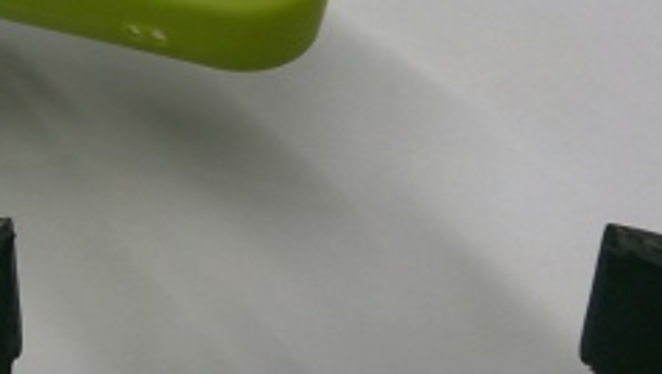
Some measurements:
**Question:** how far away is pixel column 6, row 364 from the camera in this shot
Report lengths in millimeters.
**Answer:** 74 millimeters

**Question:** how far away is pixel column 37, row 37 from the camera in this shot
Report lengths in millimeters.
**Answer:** 202 millimeters

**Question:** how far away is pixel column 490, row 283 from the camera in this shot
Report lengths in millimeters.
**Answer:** 170 millimeters

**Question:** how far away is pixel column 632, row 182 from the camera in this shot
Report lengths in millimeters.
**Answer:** 199 millimeters

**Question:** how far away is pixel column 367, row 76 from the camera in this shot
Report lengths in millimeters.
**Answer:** 211 millimeters

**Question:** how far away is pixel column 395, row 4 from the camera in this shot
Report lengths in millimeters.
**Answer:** 237 millimeters

